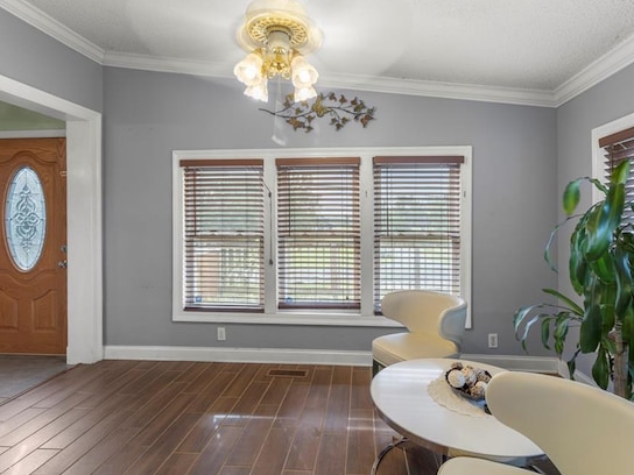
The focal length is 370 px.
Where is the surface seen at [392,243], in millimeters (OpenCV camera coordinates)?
(691, 58, 3390)

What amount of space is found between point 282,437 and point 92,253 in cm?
247

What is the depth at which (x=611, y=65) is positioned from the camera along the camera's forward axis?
2448 millimetres

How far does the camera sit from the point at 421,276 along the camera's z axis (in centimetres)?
336

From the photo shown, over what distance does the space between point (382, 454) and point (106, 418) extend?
1846 mm

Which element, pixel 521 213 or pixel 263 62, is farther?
pixel 521 213

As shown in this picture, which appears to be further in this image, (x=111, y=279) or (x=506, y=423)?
(x=111, y=279)

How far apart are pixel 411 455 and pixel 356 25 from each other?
2.67m

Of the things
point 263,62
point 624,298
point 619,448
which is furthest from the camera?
point 263,62

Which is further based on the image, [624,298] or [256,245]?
[256,245]

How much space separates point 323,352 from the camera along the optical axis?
11.4 feet

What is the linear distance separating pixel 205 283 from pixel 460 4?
300 cm

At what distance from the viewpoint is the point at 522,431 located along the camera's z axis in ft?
3.93

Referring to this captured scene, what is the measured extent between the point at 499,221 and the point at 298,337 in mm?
2102

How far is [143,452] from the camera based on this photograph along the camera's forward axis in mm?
2151

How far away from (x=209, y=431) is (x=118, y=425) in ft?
2.04

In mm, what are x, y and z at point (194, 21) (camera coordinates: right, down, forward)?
(-880, -1552, 2687)

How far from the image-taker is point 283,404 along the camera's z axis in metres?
2.70

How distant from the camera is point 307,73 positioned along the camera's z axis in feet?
6.46

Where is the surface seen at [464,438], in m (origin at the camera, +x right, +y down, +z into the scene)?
(0.56, 0.76, 1.40)

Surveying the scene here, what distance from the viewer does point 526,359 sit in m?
3.26

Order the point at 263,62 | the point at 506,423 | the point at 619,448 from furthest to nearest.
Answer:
the point at 263,62
the point at 506,423
the point at 619,448

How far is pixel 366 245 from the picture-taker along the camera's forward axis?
3390mm
